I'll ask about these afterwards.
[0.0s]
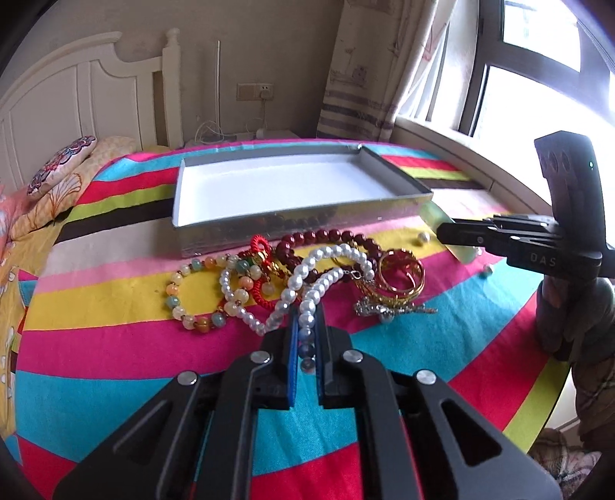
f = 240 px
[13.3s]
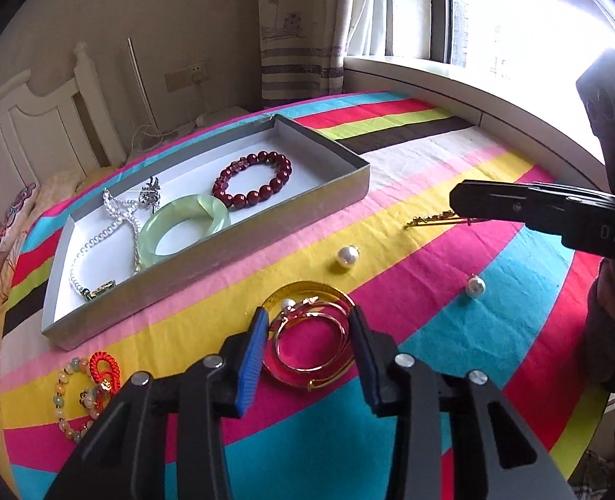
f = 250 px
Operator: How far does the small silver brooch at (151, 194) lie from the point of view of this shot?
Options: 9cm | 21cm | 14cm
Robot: 21cm
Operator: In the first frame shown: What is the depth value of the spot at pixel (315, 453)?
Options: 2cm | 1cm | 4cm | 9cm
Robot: 9cm
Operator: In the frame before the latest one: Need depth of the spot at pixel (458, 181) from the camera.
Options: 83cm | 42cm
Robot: 42cm
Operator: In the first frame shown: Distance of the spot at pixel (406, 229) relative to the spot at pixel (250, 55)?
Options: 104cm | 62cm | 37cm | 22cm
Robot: 104cm
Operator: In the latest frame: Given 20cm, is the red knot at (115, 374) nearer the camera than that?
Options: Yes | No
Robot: Yes
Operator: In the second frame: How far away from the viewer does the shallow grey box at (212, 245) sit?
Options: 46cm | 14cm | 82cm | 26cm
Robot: 14cm
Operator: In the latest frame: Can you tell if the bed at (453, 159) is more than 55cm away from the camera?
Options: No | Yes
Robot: No
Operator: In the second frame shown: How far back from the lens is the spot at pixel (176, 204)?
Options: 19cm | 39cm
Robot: 19cm
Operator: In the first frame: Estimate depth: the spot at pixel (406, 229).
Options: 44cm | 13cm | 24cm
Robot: 24cm
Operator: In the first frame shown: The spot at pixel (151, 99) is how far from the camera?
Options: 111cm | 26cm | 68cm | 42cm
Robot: 68cm
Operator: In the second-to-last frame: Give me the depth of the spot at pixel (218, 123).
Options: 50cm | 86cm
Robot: 86cm
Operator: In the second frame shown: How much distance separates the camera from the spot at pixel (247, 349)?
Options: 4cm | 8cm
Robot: 8cm
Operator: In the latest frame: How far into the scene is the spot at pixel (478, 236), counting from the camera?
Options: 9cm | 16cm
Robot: 16cm
